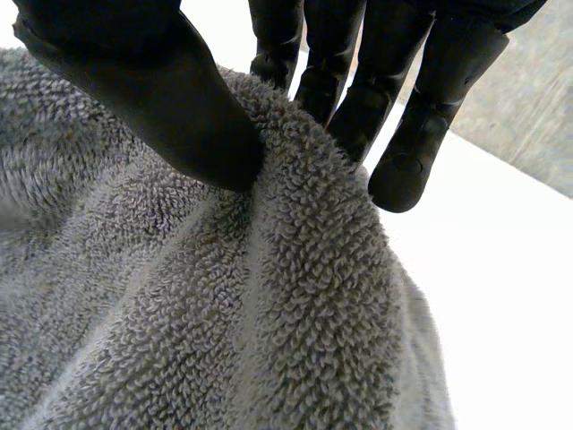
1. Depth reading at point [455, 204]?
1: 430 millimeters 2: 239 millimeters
1
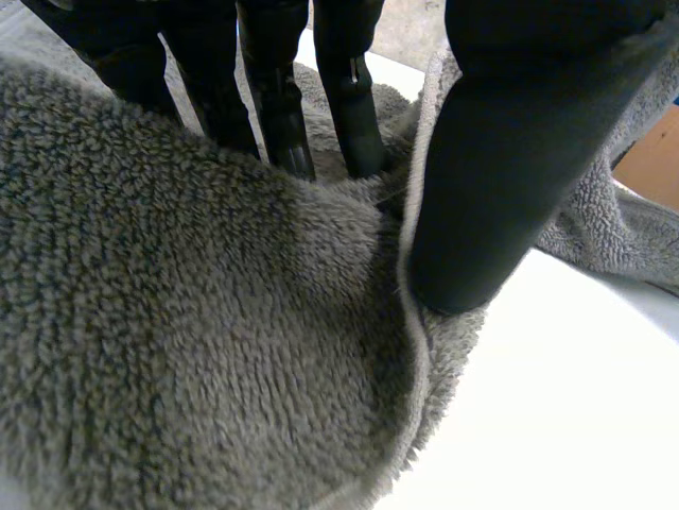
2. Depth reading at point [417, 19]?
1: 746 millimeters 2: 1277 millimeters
1
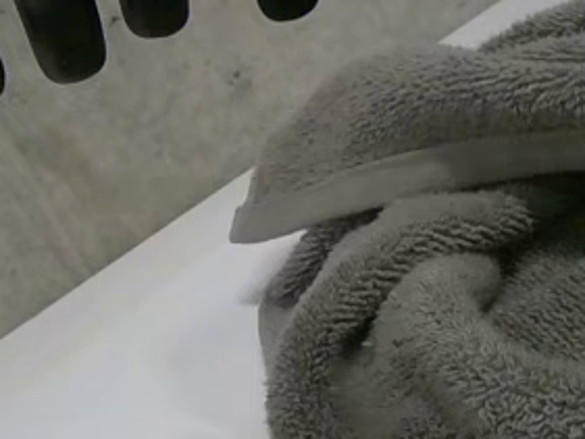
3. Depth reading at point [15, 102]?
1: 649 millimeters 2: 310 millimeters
1
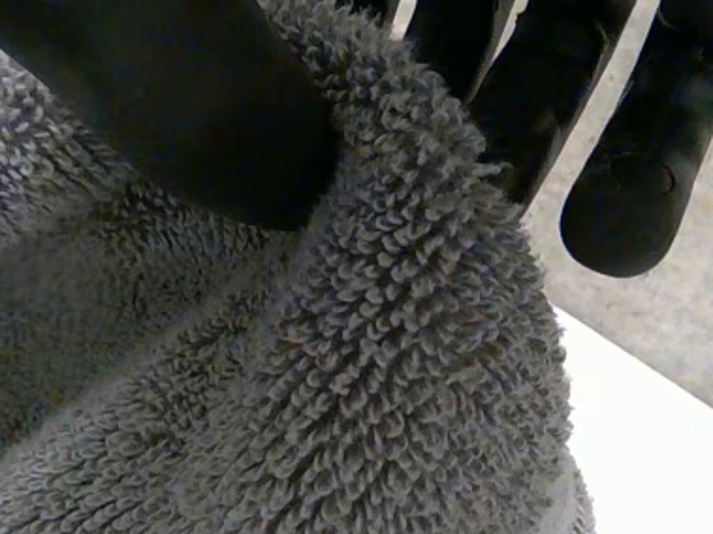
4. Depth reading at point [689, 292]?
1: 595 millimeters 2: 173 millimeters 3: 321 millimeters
1
